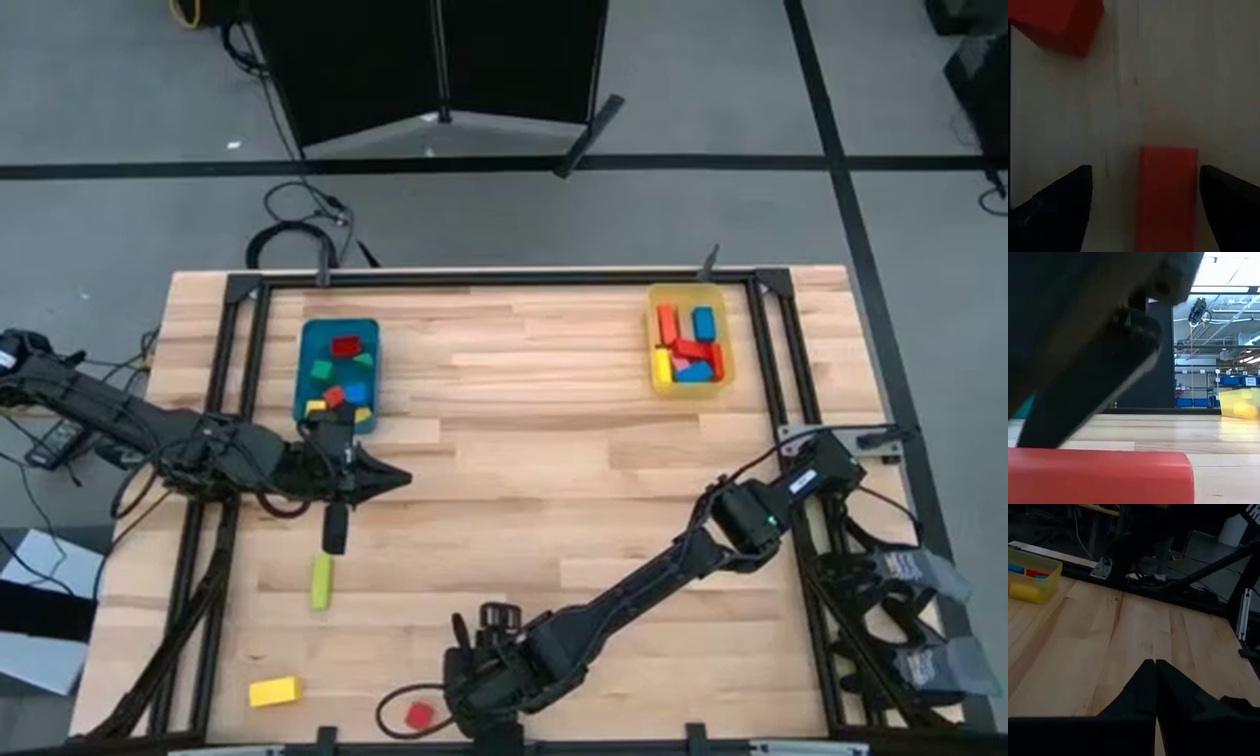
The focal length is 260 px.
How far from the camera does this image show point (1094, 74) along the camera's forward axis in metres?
0.122

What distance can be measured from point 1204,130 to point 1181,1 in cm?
6.0

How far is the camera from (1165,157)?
10.0cm

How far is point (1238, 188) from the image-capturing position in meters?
0.082

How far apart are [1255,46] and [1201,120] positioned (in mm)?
40

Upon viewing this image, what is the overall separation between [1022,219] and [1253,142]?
0.095 metres

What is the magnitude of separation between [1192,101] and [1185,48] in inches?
0.96

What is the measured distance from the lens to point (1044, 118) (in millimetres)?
123

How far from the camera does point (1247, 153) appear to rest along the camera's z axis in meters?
0.112

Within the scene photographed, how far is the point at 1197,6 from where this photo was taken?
0.391 feet

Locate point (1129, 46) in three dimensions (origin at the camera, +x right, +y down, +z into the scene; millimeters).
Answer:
(-3, -37, 121)

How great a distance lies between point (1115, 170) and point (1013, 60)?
0.244 feet

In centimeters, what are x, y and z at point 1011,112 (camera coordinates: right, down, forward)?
(-6.0, -0.6, 12.4)

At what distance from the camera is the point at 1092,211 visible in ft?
0.384

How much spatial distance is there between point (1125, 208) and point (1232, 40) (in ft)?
0.294

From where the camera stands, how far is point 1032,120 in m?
0.123

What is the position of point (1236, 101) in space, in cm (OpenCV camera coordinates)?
(4.5, -1.1, 11.4)

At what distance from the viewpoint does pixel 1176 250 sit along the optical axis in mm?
96
